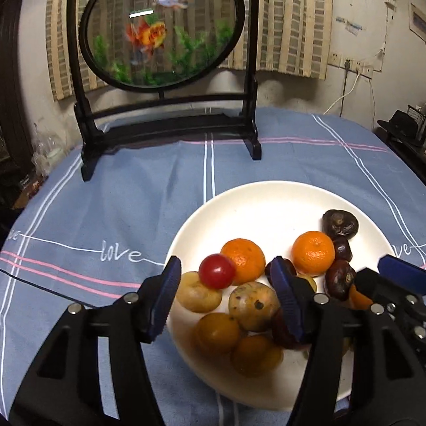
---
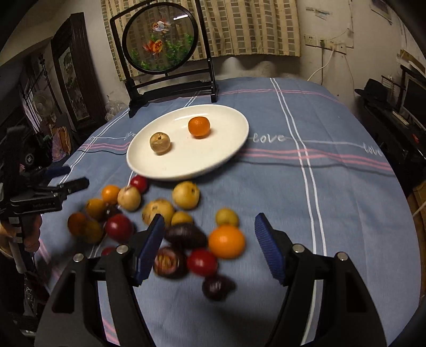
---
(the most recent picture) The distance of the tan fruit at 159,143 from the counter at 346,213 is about 34.7 centimetres.
